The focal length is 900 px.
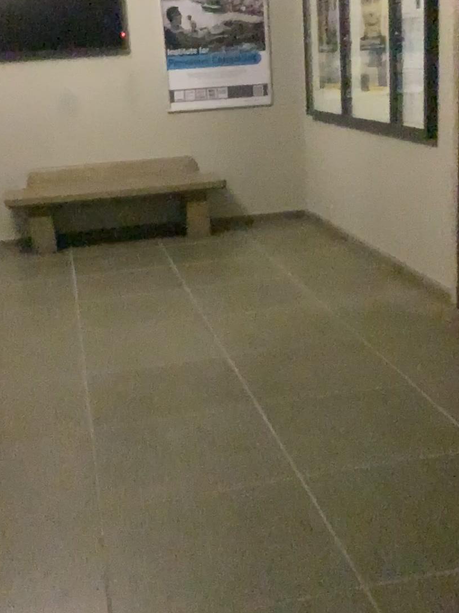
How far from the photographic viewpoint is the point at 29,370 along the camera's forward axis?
435cm

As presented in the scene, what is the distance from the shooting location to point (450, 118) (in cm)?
470

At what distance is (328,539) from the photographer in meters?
2.69

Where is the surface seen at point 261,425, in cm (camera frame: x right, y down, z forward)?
(13, 47, 353)

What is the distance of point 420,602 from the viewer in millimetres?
2348

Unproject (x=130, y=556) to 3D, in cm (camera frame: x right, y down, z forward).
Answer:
(-29, 75, 269)

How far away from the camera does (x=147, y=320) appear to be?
16.3ft

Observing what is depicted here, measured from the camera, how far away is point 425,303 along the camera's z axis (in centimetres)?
489

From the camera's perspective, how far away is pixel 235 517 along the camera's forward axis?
9.38ft

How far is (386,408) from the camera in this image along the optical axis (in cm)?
359

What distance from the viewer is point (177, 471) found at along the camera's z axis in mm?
3208
